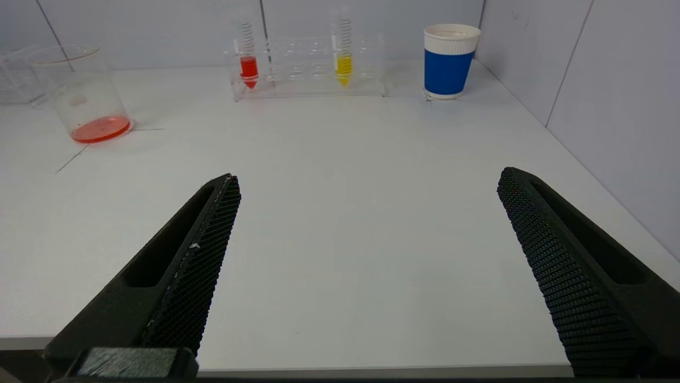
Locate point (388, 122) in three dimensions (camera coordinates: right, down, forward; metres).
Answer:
(0.062, -0.099, 0.466)

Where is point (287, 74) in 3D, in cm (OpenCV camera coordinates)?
(-9.7, -21.5, 61.1)

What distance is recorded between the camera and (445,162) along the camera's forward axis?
0.386 metres

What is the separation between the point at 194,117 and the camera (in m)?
0.497

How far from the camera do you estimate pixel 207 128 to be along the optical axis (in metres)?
0.469

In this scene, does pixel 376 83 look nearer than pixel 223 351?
No

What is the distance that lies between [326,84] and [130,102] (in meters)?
0.316

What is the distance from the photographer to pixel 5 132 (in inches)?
18.93

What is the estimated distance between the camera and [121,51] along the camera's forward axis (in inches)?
26.16

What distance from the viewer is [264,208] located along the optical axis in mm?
333

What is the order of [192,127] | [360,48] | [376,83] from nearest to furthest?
[192,127] < [376,83] < [360,48]

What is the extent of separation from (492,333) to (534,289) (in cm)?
5.3

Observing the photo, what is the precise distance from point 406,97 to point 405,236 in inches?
11.89

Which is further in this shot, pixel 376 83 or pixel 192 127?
pixel 376 83

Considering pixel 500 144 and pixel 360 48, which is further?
pixel 360 48

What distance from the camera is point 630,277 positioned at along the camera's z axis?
0.078m

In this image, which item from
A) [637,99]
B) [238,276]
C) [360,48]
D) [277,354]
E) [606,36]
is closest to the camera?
[277,354]

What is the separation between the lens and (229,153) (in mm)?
416

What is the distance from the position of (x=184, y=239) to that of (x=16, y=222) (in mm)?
360

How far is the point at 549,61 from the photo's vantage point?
428 mm

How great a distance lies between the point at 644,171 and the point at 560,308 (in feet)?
0.972

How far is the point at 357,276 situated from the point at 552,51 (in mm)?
378

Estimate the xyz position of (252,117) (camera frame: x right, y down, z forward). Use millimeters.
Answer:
(-129, -112, 491)
